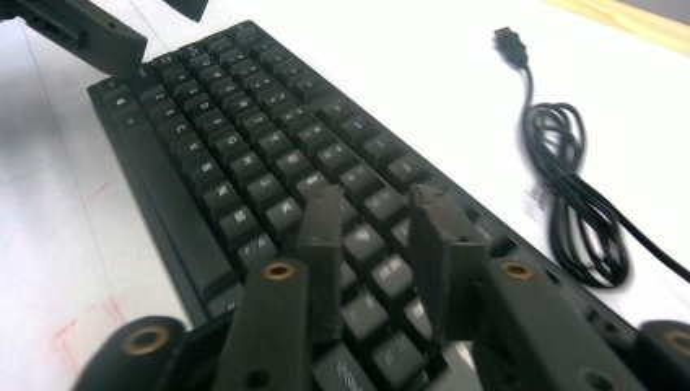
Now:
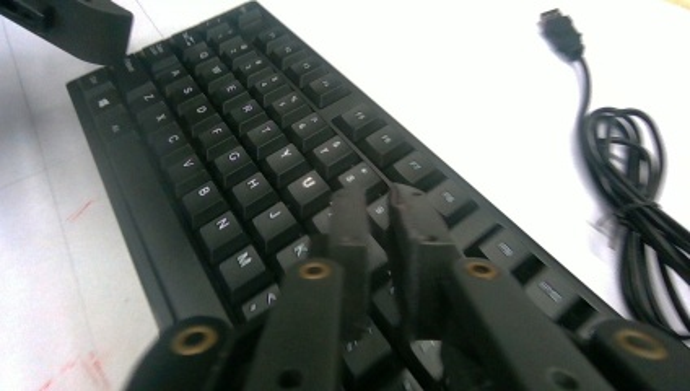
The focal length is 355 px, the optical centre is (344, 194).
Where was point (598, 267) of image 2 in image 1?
[531, 226]
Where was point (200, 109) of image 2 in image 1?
[204, 105]
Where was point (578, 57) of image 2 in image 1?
[523, 65]
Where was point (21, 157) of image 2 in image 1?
[47, 148]
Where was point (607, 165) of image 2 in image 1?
[542, 147]
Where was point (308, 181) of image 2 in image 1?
[293, 158]
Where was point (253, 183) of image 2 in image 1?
[247, 160]
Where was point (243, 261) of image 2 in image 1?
[239, 218]
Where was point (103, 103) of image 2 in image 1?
[120, 102]
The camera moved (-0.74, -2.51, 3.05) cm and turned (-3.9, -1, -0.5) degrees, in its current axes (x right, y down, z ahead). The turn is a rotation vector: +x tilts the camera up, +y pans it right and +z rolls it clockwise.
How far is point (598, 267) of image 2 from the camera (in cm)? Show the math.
In image 1: (531, 226)
Lens distortion: small
Corrected for the turn = (531, 226) rotated by (3.9, 1, 0.5) degrees = (538, 204)
Parallax in y = 204 - 267 = -63 px
Pixels from centre = 204 - 194 = 10 px
Depth = (focal length * move down - pixels from centre * move ahead) / parallax = (355 * (-2.51) - 10 * 3.05) / (-63) = (-891.05 - 30.5) / (-63) = -921.55 / (-63) = 14.6 cm
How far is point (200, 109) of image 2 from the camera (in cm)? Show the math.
In image 1: (204, 105)
Lens distortion: small
Corrected for the turn = (204, 105) rotated by (3.9, 1, 0.5) degrees = (209, 78)
Parallax in y = 78 - 109 = -31 px
Pixels from centre = 78 - 194 = -116 px
Depth = (focal length * move down - pixels from centre * move ahead) / parallax = (355 * (-2.51) - (-116) * 3.05) / (-31) = (-891.05 - (-353.8)) / (-31) = -537.25 / (-31) = 17.3 cm
